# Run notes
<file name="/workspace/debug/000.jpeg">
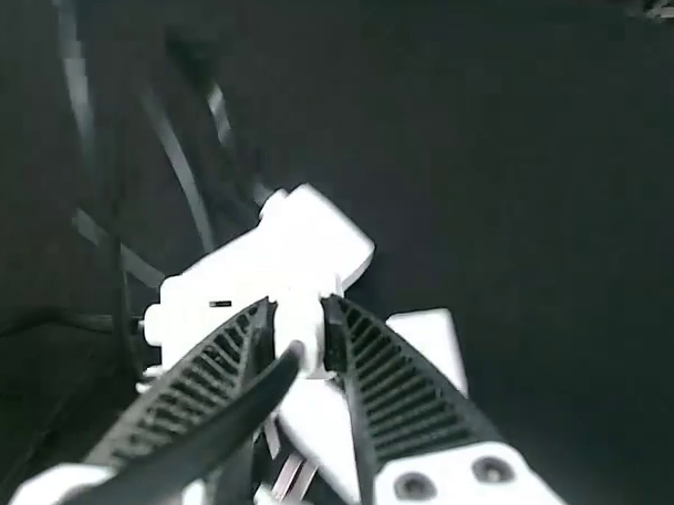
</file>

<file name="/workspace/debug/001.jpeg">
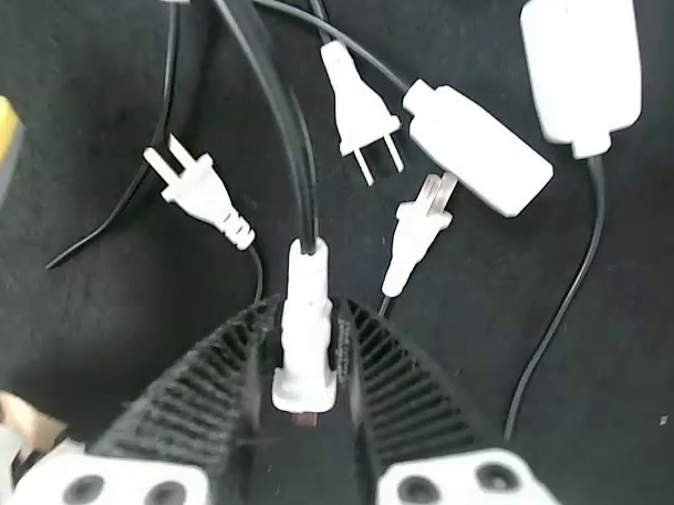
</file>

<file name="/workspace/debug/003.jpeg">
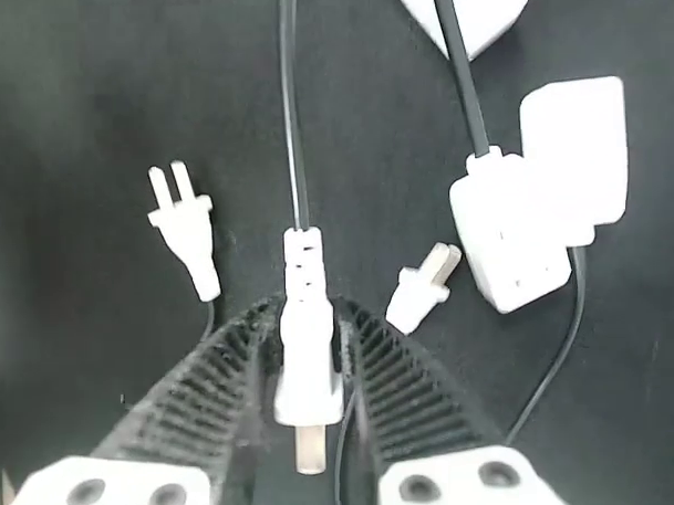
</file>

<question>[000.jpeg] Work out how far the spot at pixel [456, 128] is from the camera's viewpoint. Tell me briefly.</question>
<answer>I'd say 28.5 cm.</answer>
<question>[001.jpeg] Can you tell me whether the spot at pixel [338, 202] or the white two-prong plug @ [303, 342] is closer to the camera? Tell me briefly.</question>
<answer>Pretty sure it's the white two-prong plug @ [303, 342].</answer>
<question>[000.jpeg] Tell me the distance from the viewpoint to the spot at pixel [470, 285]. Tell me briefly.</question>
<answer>About 25.0 cm from the camera.</answer>
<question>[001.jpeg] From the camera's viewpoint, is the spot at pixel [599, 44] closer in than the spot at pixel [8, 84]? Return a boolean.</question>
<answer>true</answer>
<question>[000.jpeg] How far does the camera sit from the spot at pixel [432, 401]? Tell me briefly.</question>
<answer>The depth is 9.4 cm.</answer>
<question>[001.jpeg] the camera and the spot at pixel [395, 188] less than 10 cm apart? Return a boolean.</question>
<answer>false</answer>
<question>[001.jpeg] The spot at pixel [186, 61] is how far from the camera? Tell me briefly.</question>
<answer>About 19.6 cm.</answer>
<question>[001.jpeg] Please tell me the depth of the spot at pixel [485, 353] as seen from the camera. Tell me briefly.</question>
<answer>Its depth is about 22.2 cm.</answer>
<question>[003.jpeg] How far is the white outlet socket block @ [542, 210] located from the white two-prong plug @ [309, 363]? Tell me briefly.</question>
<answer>Approximately 11.0 cm.</answer>
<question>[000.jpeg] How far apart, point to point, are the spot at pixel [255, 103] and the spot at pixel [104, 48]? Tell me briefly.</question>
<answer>Roughly 9.4 cm in a straight line.</answer>
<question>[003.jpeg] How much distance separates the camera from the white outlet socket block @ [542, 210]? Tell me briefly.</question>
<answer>That's 18.1 cm.</answer>
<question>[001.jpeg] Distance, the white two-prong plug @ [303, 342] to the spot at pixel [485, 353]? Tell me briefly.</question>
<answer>Roughly 12.8 cm.</answer>
